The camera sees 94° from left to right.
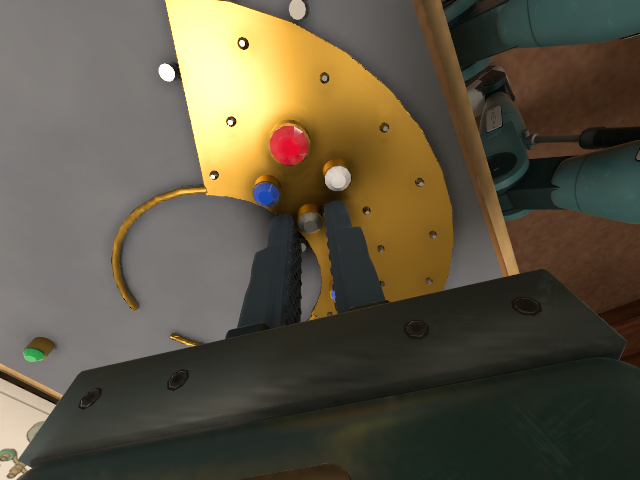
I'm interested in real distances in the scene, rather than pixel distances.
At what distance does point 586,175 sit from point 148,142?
0.542m

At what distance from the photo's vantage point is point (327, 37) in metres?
0.116

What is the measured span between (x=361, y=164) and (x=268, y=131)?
0.045m

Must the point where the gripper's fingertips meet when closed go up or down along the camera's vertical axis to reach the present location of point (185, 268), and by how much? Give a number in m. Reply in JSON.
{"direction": "down", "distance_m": 0.024}

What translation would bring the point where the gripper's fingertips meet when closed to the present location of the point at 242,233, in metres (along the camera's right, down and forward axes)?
(-0.038, 0.004, 0.008)

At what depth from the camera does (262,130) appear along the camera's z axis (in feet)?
0.428

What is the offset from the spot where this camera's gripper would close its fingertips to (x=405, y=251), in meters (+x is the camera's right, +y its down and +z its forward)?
(0.053, 0.014, 0.016)

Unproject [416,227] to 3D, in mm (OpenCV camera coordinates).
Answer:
(52, -7, 160)

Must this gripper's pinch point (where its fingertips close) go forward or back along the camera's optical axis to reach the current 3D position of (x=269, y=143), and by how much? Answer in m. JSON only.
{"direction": "back", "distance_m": 0.027}

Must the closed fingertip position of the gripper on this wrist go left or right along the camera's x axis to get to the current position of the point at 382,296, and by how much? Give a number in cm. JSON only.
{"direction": "right", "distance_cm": 2.2}

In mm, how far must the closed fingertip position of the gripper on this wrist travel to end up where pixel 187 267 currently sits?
78

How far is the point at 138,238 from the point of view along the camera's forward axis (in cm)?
15.9

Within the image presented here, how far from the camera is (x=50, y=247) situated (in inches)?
6.29

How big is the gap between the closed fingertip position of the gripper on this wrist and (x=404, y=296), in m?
0.080

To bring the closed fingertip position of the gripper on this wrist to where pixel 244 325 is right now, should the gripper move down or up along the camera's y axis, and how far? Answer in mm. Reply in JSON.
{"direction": "down", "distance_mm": 33}

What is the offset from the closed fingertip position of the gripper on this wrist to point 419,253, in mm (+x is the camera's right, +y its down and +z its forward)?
(61, 16, 17)

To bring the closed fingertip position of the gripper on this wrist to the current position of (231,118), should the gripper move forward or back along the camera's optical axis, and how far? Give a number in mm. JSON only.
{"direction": "back", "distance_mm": 28}

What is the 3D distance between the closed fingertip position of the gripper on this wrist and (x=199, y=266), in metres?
0.072

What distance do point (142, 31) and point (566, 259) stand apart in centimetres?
160.6

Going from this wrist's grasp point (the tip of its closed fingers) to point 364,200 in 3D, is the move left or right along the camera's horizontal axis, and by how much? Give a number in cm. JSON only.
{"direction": "right", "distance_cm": 2.7}
